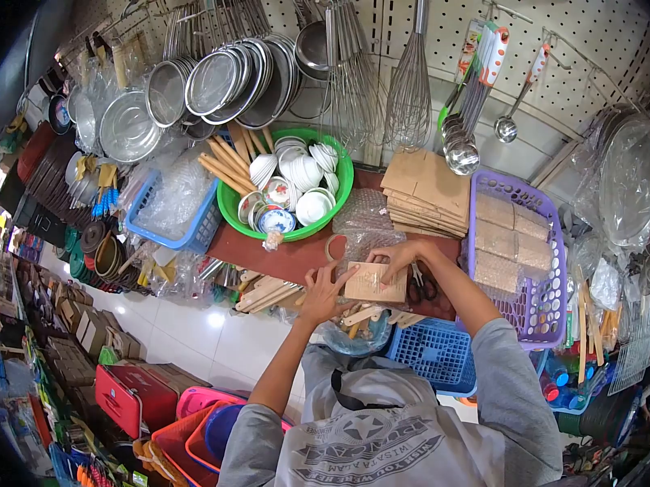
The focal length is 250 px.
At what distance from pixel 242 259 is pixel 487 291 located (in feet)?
2.12

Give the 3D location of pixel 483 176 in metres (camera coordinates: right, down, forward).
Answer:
(0.453, -0.194, 0.595)

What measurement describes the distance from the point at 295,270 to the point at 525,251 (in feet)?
2.01

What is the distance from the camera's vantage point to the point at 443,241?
636 mm

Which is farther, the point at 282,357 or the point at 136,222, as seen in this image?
the point at 136,222

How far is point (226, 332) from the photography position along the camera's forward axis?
4045 millimetres

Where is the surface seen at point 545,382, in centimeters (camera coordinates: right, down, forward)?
(70.0, 45.4, 46.6)

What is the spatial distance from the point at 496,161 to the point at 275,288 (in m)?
0.92

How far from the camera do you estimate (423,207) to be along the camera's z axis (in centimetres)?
53.2

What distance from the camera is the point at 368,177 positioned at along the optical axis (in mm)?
742

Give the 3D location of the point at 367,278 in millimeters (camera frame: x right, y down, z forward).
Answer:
(92, 76, 530)

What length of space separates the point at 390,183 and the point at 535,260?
0.45 meters

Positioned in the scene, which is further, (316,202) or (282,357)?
(316,202)

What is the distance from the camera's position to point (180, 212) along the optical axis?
1.848 feet

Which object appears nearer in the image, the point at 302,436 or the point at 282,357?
the point at 302,436

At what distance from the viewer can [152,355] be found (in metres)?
1.40

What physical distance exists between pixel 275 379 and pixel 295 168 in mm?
460

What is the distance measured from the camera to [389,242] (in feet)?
2.05

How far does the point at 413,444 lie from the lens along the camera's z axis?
8.18 inches

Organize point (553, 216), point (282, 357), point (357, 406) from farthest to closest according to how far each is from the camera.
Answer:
point (553, 216) → point (282, 357) → point (357, 406)

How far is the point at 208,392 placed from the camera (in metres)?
1.00

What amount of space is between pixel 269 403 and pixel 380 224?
50.7 cm

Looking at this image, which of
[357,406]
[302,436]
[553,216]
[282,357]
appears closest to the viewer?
[302,436]
